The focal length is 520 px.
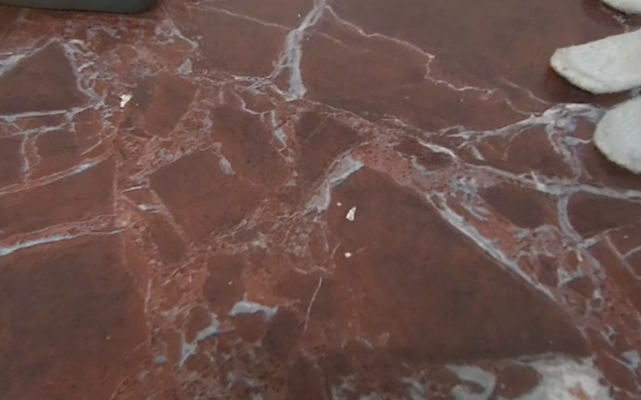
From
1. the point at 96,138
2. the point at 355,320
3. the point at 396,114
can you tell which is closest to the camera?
the point at 355,320

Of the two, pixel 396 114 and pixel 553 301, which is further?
pixel 396 114

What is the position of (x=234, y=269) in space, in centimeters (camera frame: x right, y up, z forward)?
(-3.0, -2.1, 18.1)

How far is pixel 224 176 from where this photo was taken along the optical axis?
0.198 meters

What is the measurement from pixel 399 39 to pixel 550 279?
121mm

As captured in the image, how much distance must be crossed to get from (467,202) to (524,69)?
0.082m

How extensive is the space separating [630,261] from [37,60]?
24.9cm

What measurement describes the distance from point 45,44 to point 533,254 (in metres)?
0.217

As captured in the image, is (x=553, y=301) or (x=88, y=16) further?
(x=88, y=16)

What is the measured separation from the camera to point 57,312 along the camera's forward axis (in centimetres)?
16.7

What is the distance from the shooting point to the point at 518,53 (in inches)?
9.91

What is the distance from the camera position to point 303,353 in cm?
17.0

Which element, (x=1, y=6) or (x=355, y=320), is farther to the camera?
(x=1, y=6)

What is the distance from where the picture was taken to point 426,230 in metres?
0.197

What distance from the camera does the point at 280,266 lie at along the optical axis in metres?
0.183

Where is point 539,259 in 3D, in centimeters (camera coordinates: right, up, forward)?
(7.9, -1.9, 19.6)

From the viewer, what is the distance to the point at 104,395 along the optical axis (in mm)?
157

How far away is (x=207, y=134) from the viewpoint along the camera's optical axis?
0.680 ft

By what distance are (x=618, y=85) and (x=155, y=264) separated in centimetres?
21.4

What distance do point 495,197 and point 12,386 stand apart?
17.4 cm

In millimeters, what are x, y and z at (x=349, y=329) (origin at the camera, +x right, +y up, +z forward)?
(9, -38, 176)

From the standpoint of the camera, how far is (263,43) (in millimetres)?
236

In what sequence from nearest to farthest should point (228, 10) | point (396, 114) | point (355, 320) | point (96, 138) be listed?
1. point (355, 320)
2. point (96, 138)
3. point (396, 114)
4. point (228, 10)
